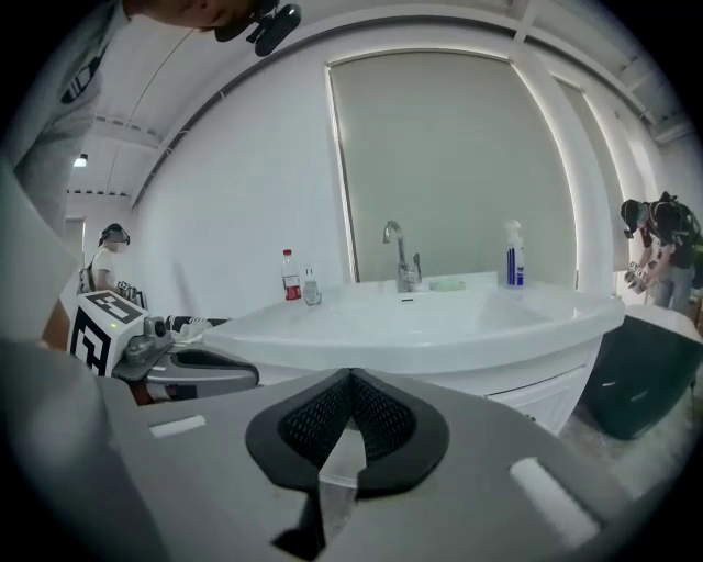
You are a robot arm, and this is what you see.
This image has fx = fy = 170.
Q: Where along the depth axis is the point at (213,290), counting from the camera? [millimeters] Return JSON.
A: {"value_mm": 1021}
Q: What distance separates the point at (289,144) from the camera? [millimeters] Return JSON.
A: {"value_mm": 725}
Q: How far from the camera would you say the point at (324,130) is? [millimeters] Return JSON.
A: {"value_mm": 670}
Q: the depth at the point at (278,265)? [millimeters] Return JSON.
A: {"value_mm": 838}
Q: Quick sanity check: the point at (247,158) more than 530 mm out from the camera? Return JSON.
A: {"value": true}
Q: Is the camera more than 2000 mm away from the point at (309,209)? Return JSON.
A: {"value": false}
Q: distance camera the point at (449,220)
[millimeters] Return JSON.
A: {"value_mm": 757}
